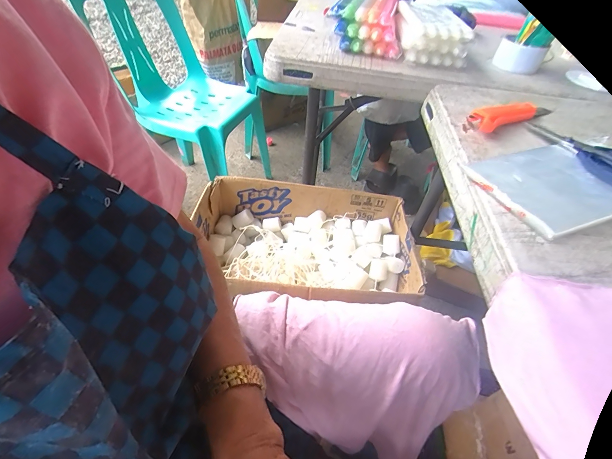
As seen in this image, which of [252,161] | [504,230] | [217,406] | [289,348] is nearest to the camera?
[217,406]

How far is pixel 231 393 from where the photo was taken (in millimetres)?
208

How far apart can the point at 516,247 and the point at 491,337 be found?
0.084 metres

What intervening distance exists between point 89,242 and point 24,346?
5.6 cm

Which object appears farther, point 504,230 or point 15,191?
point 504,230

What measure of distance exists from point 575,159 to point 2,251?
49.3 centimetres

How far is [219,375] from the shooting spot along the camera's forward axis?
8.42 inches

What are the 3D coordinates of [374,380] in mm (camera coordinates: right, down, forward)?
(68, 151, 307)

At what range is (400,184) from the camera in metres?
1.406

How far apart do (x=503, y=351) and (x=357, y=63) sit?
0.547m

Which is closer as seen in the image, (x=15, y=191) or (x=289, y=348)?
(x=15, y=191)

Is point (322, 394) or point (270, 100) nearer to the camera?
point (322, 394)

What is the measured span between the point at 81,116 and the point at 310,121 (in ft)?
1.964

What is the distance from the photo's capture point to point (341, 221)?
74.2 cm

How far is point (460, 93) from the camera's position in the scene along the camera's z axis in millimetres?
521

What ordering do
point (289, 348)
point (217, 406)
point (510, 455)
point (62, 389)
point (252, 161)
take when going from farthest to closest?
point (252, 161)
point (510, 455)
point (289, 348)
point (217, 406)
point (62, 389)

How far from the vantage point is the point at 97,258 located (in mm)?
134

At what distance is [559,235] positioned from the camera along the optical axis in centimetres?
27.3

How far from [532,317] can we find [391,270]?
1.526ft

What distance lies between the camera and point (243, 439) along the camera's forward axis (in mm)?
193

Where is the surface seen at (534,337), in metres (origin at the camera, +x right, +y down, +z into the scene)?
(0.161, 0.076, 0.216)

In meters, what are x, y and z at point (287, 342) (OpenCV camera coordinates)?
(-0.020, 0.119, 0.325)

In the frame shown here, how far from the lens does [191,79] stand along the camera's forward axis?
131.5 cm
